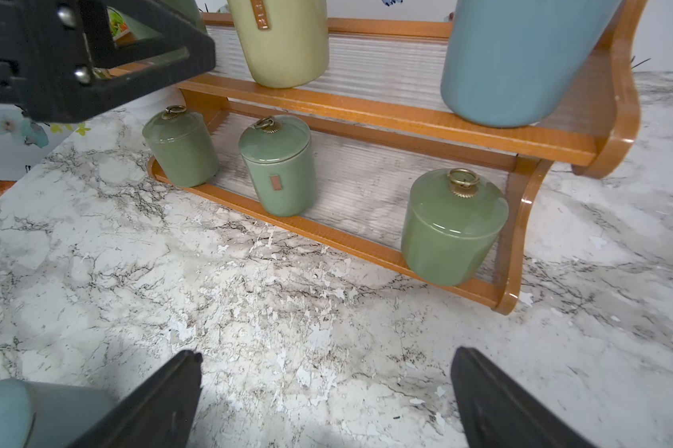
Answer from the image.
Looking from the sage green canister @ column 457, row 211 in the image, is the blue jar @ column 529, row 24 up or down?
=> up
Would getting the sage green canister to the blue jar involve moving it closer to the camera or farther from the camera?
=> closer
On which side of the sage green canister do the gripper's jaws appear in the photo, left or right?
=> left
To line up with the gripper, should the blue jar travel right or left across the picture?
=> left
